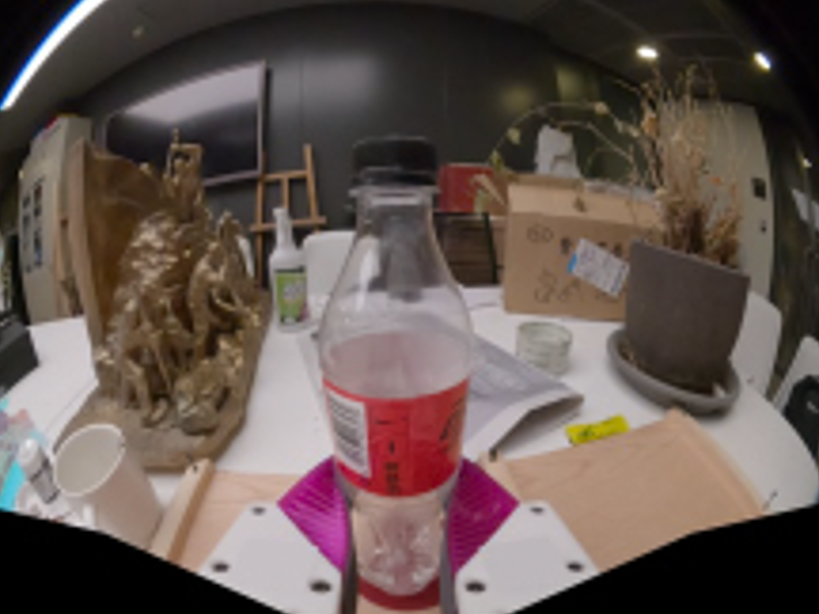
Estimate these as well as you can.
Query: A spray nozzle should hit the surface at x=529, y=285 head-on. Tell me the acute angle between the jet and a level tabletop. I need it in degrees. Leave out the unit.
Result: 0
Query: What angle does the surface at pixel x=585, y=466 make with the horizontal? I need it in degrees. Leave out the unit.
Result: 1
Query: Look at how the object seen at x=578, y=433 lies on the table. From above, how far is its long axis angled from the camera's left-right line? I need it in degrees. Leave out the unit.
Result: 1
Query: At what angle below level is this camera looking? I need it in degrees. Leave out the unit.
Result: 18
